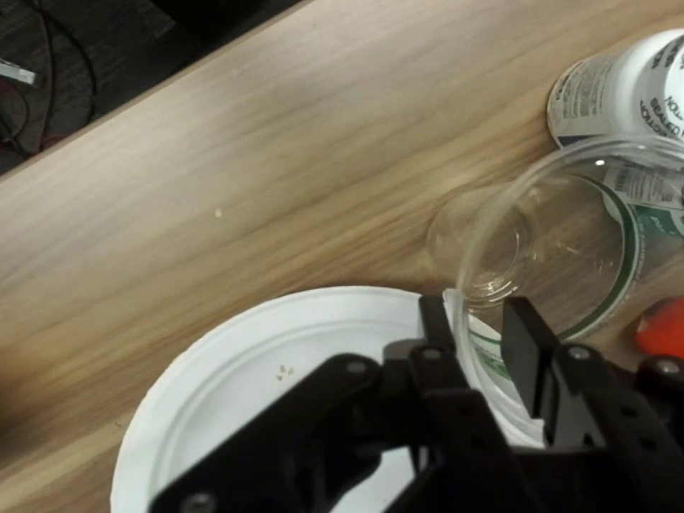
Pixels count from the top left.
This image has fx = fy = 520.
Find which of the white-capped bottles at column 665, row 90 and the white plate at column 209, row 370 lies farther from the camera.
white plate
Say how far the surface at column 385, row 54 is from the surface at column 245, row 105. (in metres) Number only.
0.066
depth from camera for the surface at column 62, row 303
(in metres) Number only.
0.250
Can you tell how far the surface at column 553, row 485 is from the camera (metres)? Number only.
0.084
How far away does the surface at column 245, row 105 sit from the point where this was shot (metres)? Number only.
0.234
